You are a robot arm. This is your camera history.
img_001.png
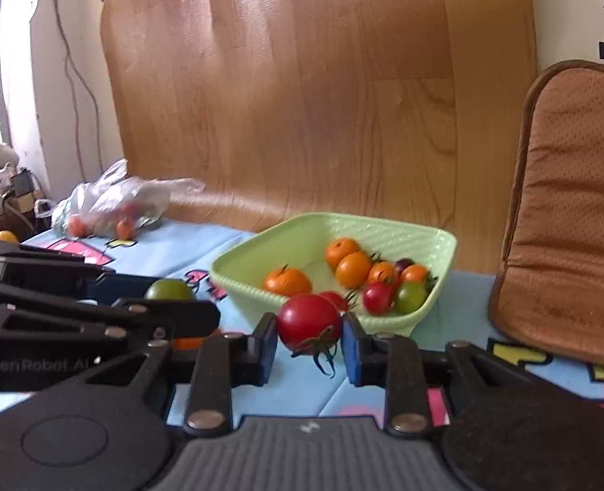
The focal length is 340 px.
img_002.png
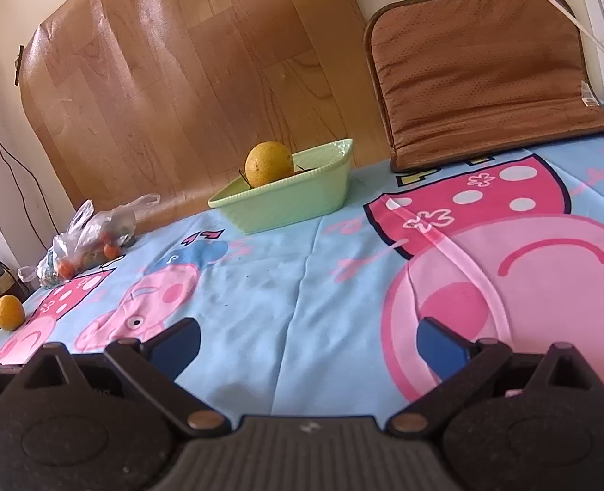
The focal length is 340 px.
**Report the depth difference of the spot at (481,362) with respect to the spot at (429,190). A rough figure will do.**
-255 millimetres

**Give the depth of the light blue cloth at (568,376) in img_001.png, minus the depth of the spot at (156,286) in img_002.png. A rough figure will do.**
-195 millimetres

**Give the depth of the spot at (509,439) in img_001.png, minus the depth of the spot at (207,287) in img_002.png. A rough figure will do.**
-280 millimetres

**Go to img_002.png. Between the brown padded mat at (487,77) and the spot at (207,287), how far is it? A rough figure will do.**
492 millimetres

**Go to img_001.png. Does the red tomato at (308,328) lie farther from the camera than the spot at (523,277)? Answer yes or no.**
no

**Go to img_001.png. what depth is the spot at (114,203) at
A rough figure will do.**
485 millimetres

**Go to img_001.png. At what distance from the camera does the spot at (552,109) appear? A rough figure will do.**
250 millimetres

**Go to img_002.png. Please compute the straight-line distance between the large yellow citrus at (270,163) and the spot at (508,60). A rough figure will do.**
400 millimetres

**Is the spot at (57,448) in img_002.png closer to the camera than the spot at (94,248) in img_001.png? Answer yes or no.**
yes

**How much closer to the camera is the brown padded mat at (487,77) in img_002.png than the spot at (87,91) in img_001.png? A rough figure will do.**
238 millimetres

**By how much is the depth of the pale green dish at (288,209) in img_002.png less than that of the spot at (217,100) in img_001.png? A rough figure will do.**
104 millimetres

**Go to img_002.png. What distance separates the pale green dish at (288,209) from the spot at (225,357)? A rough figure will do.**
195 millimetres

